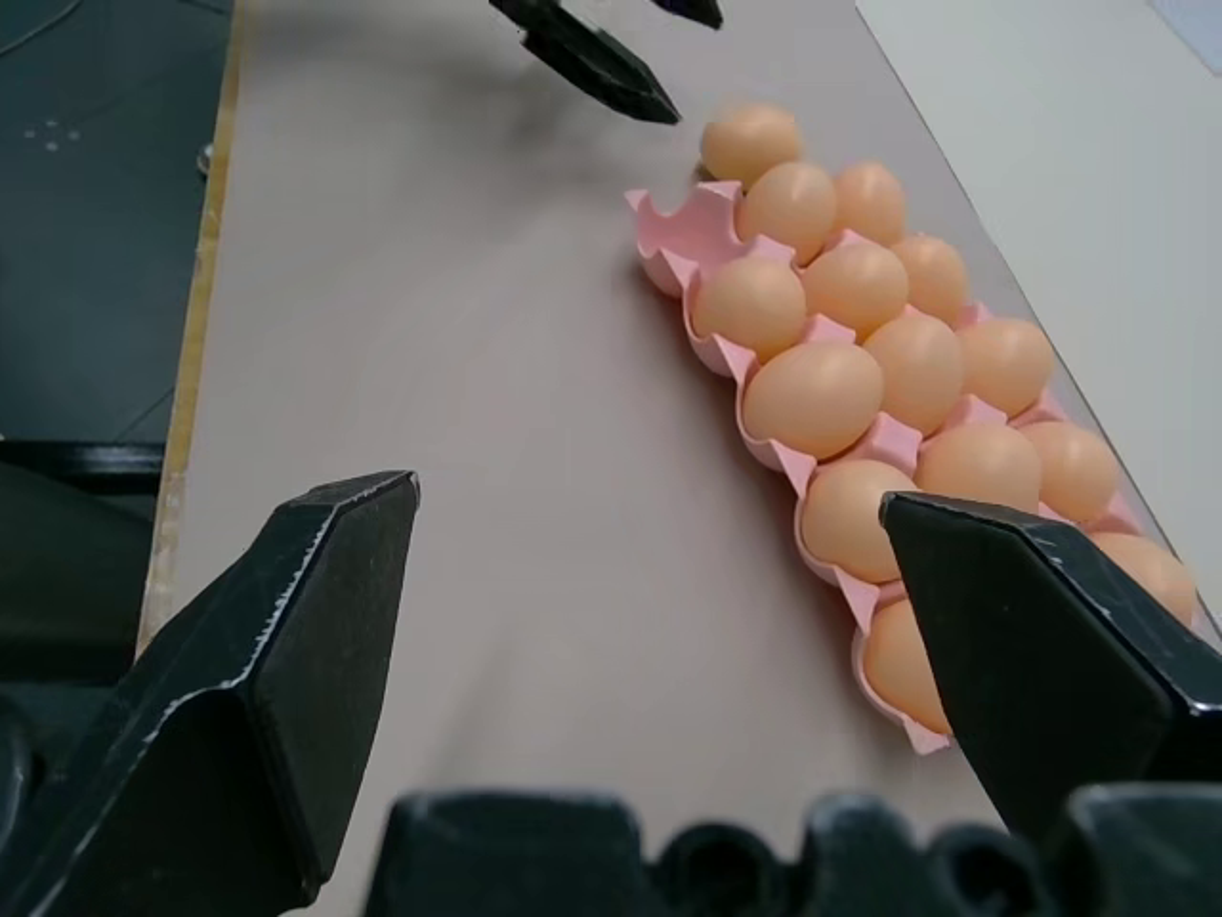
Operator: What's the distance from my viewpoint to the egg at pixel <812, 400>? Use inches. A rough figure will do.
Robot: 10
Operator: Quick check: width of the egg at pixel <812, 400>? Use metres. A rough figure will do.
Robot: 0.04
